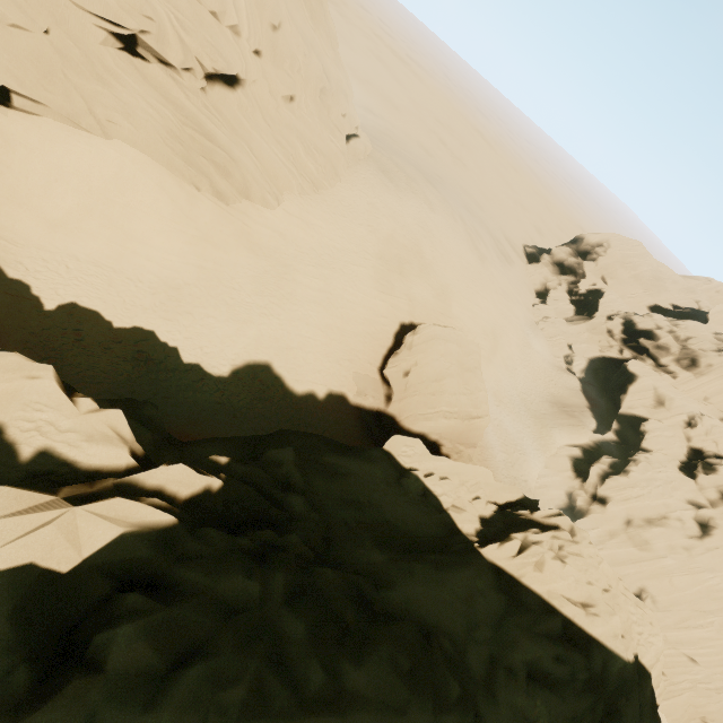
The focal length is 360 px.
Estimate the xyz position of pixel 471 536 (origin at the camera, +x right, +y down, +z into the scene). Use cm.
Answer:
(426, 676, 1399)

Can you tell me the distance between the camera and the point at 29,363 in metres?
6.70

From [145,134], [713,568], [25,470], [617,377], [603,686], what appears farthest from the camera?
[617,377]

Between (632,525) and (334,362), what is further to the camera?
(632,525)

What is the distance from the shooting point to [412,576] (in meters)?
10.8

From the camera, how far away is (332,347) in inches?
1016

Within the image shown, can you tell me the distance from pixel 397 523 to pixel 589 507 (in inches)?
1045

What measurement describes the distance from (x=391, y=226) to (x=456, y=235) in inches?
544

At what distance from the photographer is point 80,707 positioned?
4.02 meters

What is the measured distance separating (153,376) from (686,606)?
38.8 metres

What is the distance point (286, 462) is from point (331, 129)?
1215 inches

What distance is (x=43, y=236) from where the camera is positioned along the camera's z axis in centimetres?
1794

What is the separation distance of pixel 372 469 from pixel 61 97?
22.6 metres

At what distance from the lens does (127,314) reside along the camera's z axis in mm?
19250

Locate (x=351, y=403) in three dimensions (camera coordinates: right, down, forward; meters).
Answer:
(-0.67, 2.96, 25.28)

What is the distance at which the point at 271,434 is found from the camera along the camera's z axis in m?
13.7

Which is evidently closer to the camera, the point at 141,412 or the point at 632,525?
the point at 141,412

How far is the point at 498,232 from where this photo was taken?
77938 millimetres

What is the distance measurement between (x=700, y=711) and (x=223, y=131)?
2224 inches

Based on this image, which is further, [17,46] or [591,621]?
[17,46]

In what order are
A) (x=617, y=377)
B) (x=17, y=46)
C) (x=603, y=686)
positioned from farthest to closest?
1. (x=617, y=377)
2. (x=17, y=46)
3. (x=603, y=686)

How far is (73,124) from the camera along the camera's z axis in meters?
18.1

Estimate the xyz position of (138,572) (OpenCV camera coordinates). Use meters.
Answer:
(-3.30, 3.12, 5.35)
